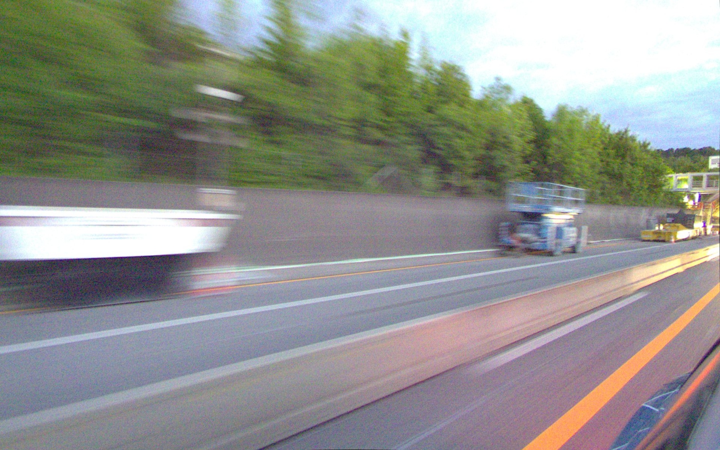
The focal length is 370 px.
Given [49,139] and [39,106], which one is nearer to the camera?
[39,106]

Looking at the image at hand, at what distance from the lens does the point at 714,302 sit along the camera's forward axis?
698 cm

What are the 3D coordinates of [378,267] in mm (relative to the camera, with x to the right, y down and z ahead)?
(694, 1356, 11232)

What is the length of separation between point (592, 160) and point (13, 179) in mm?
39854

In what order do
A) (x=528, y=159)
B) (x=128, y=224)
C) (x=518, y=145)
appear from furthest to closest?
(x=528, y=159)
(x=518, y=145)
(x=128, y=224)

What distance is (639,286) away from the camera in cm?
813

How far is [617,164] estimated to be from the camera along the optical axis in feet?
134

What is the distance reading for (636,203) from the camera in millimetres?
37015

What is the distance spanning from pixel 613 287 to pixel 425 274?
4.34 metres

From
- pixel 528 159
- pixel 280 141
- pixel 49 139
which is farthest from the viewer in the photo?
pixel 528 159

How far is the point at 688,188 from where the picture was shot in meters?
58.6

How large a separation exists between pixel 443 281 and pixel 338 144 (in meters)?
8.31

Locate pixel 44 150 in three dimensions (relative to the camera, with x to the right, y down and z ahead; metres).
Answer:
(-7.43, -1.60, 8.89)

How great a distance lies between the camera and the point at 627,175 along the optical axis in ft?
132

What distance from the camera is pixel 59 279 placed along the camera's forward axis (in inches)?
228

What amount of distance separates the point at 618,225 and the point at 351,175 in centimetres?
2844

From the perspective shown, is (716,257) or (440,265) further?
(716,257)

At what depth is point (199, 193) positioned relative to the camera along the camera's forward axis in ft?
30.8

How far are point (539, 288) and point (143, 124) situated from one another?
35.2 feet

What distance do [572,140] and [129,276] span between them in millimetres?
33638

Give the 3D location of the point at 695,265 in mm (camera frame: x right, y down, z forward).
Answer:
(12011, 1524, 13125)

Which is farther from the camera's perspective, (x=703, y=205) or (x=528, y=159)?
(x=703, y=205)

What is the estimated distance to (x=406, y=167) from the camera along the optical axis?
67.8ft
